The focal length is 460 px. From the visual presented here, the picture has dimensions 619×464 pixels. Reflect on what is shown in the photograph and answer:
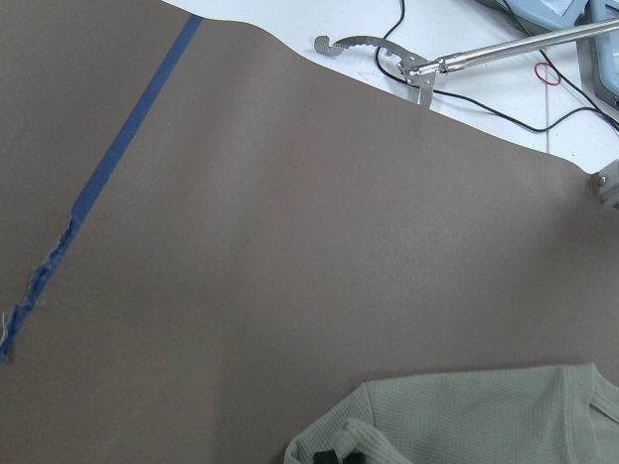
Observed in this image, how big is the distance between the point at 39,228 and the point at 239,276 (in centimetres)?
11.8

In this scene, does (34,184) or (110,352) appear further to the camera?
(34,184)

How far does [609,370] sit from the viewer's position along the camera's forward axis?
1.067 feet

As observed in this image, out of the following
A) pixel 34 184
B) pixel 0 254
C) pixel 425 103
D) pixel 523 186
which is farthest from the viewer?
pixel 425 103

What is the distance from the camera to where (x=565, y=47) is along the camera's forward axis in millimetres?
690

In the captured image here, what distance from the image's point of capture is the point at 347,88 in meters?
0.379

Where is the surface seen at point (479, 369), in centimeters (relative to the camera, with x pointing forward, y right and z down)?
(29.9, 11.0, 8.9)

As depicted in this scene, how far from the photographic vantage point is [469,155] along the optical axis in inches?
15.04

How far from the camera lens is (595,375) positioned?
0.319 m

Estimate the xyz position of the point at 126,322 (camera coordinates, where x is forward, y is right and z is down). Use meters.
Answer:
(0.253, -0.100, 0.050)

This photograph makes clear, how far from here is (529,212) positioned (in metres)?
0.371

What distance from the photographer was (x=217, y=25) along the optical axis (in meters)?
0.370

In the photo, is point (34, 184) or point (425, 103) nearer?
point (34, 184)

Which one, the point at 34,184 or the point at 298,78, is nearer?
the point at 34,184

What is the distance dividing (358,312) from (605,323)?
19.5 centimetres

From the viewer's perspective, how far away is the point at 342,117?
14.31 inches

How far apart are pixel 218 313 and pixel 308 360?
6.0 cm

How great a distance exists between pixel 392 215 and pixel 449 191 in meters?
0.057

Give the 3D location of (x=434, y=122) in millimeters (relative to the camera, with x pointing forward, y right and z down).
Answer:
(389, 105, -92)

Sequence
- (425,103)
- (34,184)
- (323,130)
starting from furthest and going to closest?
(425,103) → (323,130) → (34,184)

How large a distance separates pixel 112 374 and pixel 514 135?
1.715 ft

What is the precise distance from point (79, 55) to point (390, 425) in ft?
1.051

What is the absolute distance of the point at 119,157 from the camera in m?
0.297
